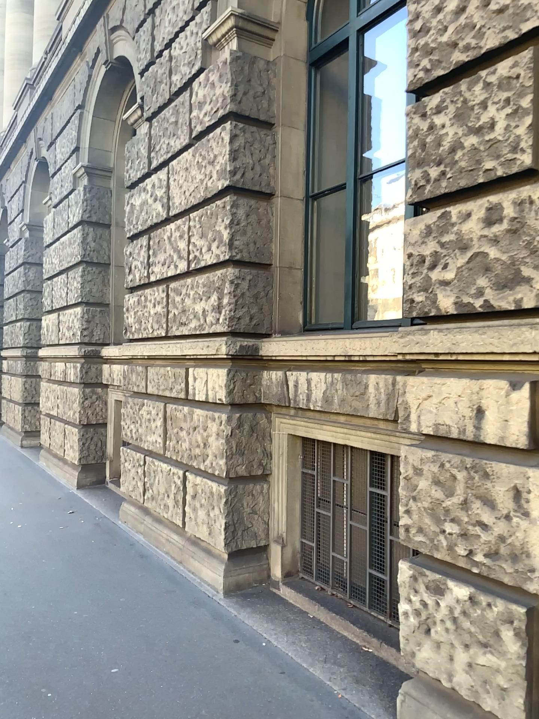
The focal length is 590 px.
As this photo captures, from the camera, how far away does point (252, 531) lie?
418 cm

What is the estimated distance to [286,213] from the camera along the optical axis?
437 centimetres

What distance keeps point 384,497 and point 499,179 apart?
1.95 metres

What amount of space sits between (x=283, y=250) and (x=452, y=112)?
200 cm

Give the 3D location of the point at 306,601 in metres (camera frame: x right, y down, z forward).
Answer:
(0.24, 1.61, 3.82)

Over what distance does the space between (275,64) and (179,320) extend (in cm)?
203

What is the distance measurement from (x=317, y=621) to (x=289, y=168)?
3.10 metres

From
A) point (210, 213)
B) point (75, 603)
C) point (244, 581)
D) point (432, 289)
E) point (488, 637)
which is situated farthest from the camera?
point (210, 213)

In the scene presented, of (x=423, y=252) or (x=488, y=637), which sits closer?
(x=488, y=637)

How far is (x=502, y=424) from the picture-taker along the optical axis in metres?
2.25

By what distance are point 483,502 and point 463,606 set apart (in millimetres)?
432

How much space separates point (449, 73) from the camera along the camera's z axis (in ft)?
8.18

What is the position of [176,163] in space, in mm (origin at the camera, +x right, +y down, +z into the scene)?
(-760, -1567, 4918)

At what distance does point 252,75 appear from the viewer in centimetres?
425

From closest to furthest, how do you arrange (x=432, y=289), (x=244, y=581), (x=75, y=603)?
1. (x=432, y=289)
2. (x=75, y=603)
3. (x=244, y=581)

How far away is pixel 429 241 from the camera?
8.31 ft

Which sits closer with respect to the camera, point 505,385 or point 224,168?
point 505,385

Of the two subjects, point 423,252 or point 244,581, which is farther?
point 244,581

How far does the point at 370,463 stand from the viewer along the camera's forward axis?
3.59 metres

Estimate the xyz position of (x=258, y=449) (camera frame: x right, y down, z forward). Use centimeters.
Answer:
(-7, 69, 417)

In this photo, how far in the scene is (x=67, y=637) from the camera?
3.42 metres

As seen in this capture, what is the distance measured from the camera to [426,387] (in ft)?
8.43

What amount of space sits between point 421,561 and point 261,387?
187 centimetres
